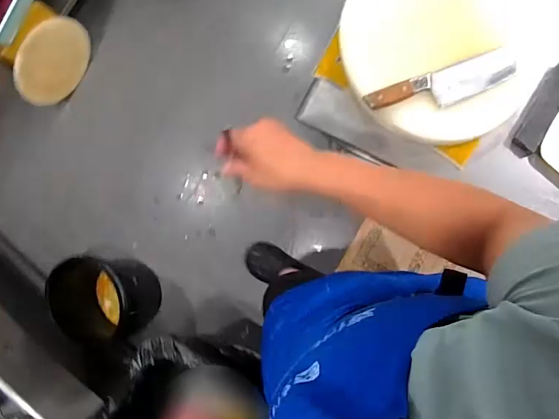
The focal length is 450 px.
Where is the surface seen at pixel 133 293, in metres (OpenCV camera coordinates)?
(-0.478, 0.294, 1.427)

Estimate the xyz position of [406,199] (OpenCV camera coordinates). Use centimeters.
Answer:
(12.3, -0.7, 42.5)

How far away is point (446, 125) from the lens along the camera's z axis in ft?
2.39

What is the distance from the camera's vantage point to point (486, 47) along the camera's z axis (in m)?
0.71

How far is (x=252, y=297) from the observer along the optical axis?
1576 mm

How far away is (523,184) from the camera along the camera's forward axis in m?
0.74

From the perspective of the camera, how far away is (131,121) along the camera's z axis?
1638 millimetres

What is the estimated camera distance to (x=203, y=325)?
160.3 centimetres

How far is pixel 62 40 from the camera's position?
1430mm

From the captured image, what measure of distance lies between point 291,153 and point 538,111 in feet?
1.75

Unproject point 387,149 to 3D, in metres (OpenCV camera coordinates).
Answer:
(0.193, -0.103, 0.778)

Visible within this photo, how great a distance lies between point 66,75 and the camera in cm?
151.1

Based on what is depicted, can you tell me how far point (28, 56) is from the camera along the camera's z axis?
134.6 centimetres
